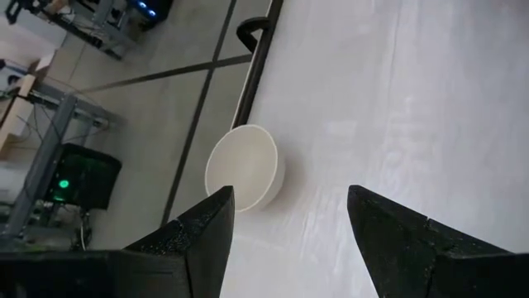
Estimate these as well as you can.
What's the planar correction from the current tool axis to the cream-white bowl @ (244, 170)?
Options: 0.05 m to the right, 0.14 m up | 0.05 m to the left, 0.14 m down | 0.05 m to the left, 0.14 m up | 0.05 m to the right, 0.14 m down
0.05 m to the left, 0.14 m down
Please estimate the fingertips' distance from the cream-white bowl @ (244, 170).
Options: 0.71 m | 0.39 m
0.39 m
